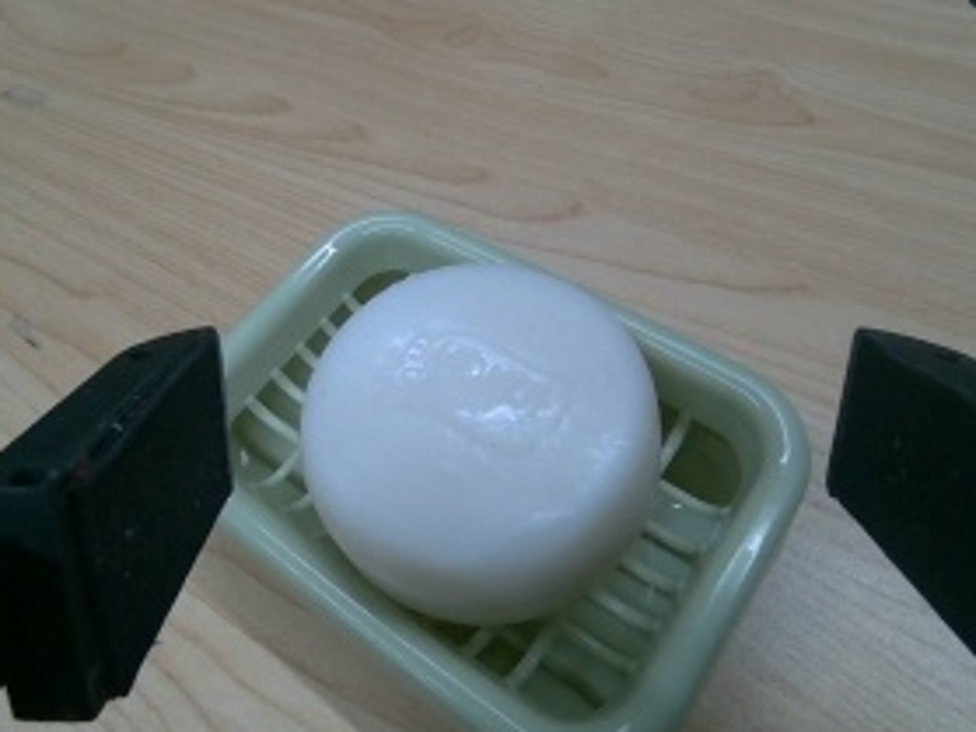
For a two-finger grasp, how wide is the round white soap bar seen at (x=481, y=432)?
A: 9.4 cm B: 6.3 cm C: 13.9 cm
B
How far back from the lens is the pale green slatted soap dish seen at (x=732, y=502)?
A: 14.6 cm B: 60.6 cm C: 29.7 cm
A
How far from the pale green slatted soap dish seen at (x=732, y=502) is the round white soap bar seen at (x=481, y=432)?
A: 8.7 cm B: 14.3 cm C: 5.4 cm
C
